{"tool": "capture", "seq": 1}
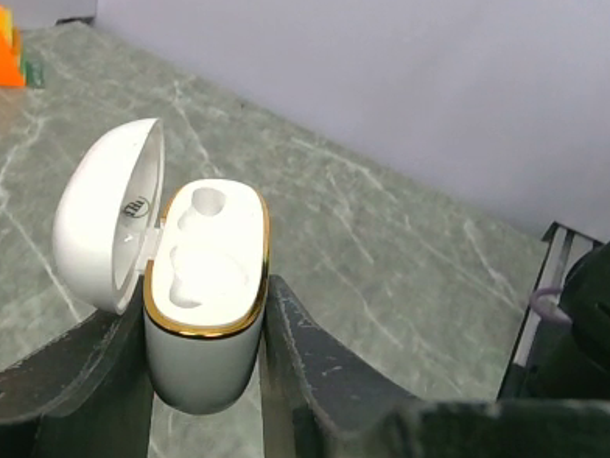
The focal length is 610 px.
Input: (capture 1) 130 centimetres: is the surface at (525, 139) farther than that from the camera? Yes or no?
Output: No.
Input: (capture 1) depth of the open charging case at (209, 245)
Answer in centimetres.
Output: That's 12.0 centimetres.
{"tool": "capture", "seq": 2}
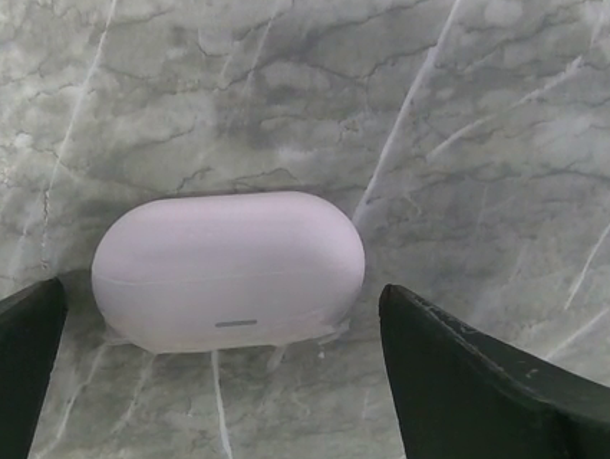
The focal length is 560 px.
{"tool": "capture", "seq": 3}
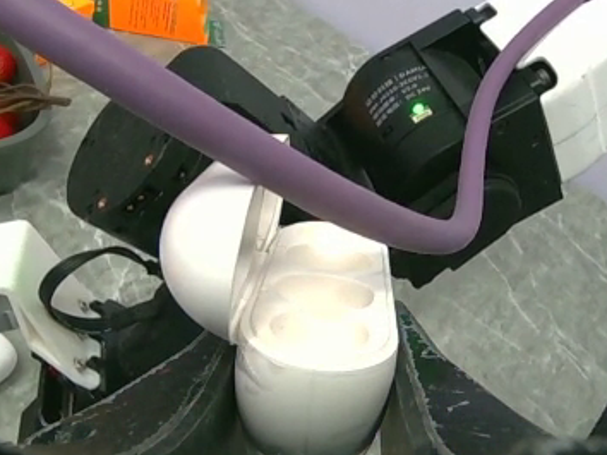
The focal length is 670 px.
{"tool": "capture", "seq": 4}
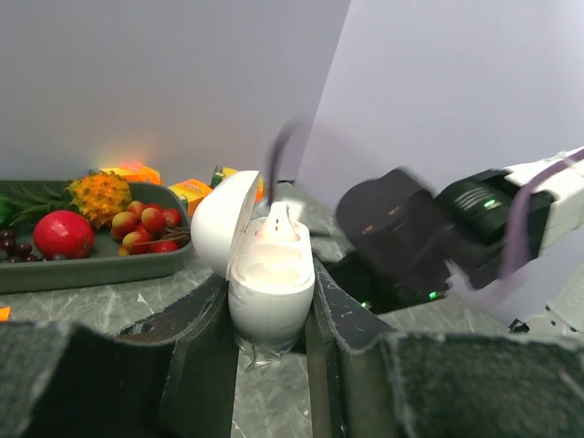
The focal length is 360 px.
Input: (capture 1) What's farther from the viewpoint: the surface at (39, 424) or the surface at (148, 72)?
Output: the surface at (148, 72)
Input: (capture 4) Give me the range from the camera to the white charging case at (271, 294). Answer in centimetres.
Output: Depth: 9.4 centimetres.
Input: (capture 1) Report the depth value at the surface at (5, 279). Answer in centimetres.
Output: Maybe 43.0 centimetres.
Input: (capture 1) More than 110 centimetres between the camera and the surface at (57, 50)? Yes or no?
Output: No.
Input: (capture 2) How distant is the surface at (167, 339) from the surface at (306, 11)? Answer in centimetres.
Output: Close to 8.6 centimetres.
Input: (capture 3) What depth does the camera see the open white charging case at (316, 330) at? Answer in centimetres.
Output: The depth is 10.1 centimetres.
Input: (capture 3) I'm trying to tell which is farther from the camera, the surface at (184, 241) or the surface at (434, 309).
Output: It would be the surface at (434, 309).
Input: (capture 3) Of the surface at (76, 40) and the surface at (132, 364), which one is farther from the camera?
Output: The surface at (132, 364) lies farther out.
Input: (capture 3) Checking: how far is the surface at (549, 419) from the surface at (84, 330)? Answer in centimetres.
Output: approx 36.6 centimetres
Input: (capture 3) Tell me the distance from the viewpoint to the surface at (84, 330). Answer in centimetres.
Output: Somewhere near 27.7 centimetres.
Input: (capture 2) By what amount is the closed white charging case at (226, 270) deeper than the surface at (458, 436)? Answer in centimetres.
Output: It's 3.3 centimetres farther away.
